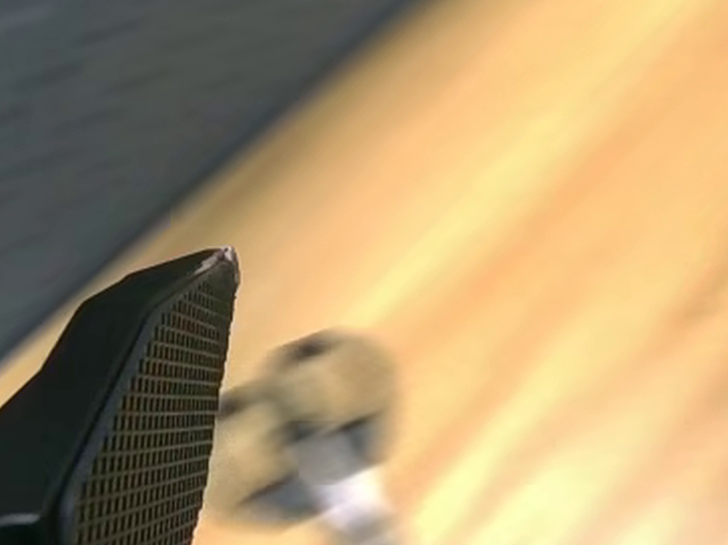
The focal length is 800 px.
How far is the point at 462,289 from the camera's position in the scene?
287mm

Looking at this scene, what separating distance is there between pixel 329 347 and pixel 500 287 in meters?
0.065

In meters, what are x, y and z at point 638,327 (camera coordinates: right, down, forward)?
(0.092, 0.019, 0.263)

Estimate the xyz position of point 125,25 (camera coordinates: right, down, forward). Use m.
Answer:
(-0.081, -0.084, 0.269)

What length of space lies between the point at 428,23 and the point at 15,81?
177 mm

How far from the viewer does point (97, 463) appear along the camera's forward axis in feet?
0.218

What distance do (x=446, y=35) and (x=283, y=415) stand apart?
0.179 m

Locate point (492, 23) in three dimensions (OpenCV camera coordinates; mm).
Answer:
(57, -111, 342)

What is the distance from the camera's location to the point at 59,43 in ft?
0.847

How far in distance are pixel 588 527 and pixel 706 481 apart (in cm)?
3.8

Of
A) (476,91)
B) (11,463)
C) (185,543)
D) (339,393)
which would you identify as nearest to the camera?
(11,463)

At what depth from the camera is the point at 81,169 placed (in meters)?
0.296

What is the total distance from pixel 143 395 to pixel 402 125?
0.265 m

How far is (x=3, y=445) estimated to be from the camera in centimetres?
6.7

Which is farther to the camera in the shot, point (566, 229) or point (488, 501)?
point (566, 229)

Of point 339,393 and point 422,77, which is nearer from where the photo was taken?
point 339,393

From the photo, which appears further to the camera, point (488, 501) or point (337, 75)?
point (337, 75)

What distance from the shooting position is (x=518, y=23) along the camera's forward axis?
0.339 meters

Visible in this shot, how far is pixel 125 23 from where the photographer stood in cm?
26.8

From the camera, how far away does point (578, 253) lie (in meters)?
0.281

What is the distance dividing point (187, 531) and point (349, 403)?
0.631 ft

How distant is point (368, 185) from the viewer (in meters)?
0.319

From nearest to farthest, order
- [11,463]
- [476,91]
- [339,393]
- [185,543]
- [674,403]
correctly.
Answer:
[11,463]
[185,543]
[674,403]
[339,393]
[476,91]
